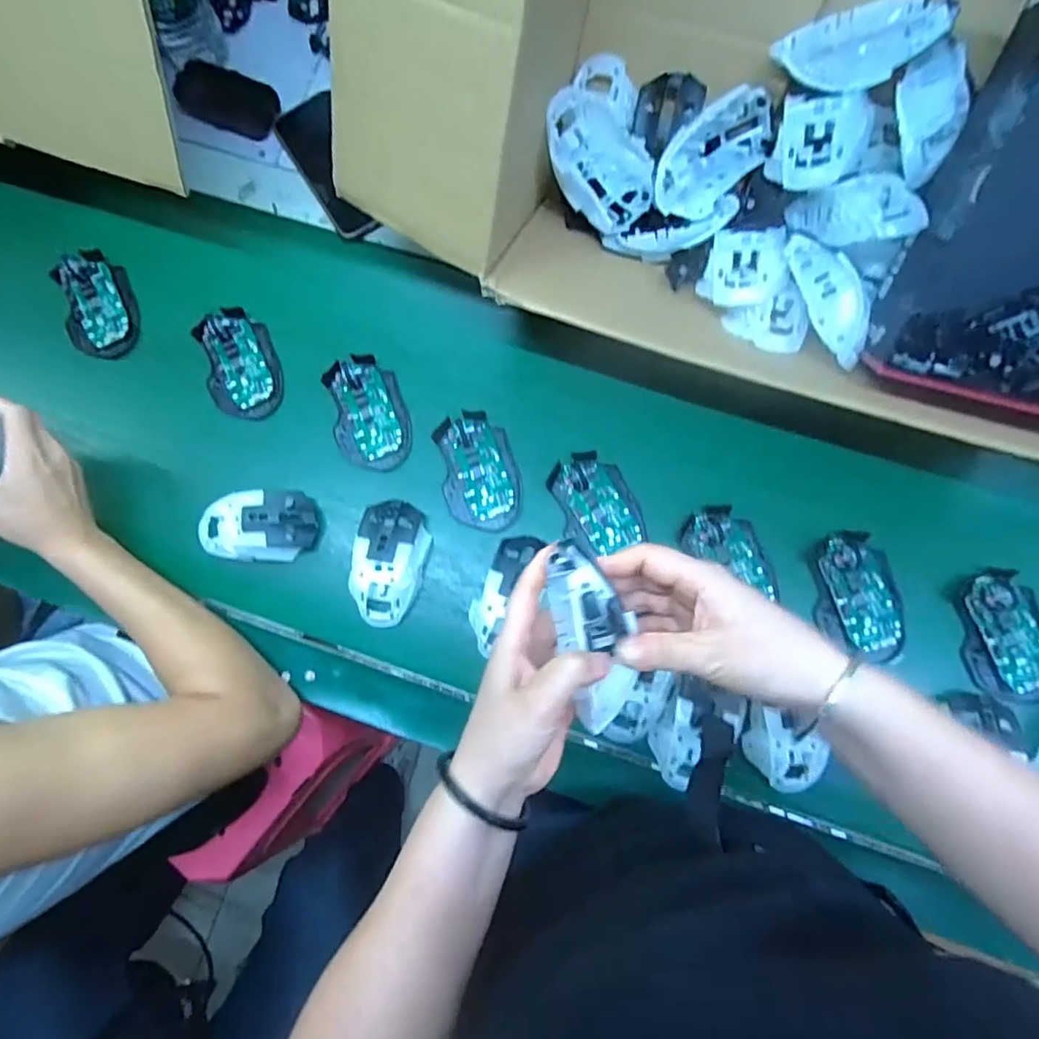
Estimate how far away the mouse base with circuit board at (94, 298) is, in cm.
59.9
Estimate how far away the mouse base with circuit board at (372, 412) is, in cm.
56.8
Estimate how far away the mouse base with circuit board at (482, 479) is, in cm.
55.6
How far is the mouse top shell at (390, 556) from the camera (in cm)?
54.2
